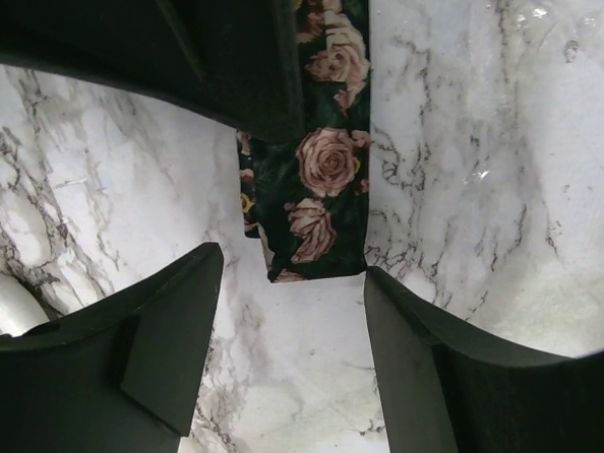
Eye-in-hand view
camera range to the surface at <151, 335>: 91 millimetres
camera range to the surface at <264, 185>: 131 millimetres
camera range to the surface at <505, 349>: 73 millimetres
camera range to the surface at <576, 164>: 132 millimetres
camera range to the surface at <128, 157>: 154 millimetres
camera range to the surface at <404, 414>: 102 millimetres
